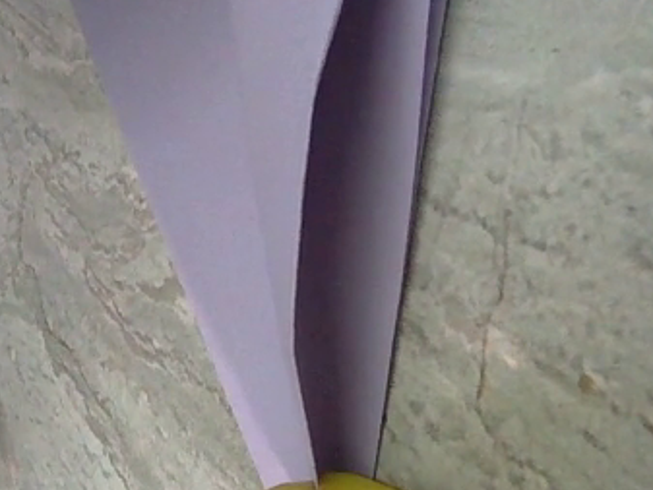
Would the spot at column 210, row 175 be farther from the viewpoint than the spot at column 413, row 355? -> yes
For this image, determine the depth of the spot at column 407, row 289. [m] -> 0.084
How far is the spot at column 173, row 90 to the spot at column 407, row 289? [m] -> 0.049
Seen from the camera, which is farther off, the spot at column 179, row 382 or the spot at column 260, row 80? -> spot at column 179, row 382
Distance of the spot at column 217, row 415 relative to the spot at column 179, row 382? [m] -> 0.010
